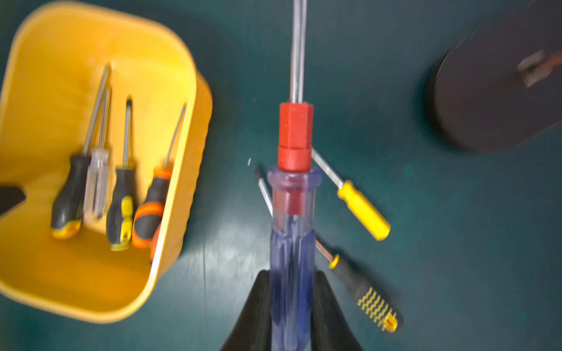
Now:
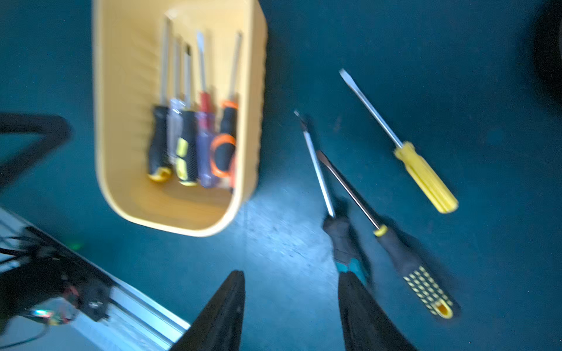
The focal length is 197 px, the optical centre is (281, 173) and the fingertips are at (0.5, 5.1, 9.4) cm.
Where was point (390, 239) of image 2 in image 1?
[342, 268]
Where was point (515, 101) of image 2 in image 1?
[417, 144]
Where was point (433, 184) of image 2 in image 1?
[369, 216]
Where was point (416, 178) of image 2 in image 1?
[357, 211]
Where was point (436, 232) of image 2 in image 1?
[378, 253]
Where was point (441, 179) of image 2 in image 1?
[376, 209]
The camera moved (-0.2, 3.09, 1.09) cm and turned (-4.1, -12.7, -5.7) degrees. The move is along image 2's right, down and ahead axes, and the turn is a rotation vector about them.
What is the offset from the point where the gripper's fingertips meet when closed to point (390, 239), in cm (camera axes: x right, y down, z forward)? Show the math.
In image 1: (342, 268)
Lens distortion: small, but non-square pixels can throw off triangulation
Estimated depth ≈ 19.2 cm
Right of the camera ≈ 10.6 cm
Down from the camera ≈ 6.0 cm
From the fingertips = (right, down, depth) - fingertips = (10.6, 6.0, 19.2) - (0.5, 5.1, 9.4) = (10.1, 0.9, 9.8) cm
If I closed now, would that point be between the fingertips? no
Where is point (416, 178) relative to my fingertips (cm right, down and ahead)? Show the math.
In image 1: (357, 211)
Lens distortion: small, but non-square pixels can throw off triangulation
Estimated depth ≈ 19.0 cm
Right of the camera = (x - centre x) * depth / focal length = (416 - 281) * 19.0 / 197 = 13.0 cm
Down from the camera = (y - centre y) * depth / focal length = (178 - 173) * 19.0 / 197 = 0.5 cm
From the fingertips = (right, down, depth) - fingertips = (13.0, 0.5, 19.0) - (0.5, 5.1, 9.4) = (12.5, -4.6, 9.6) cm
If I closed now, would that point be between the fingertips? no
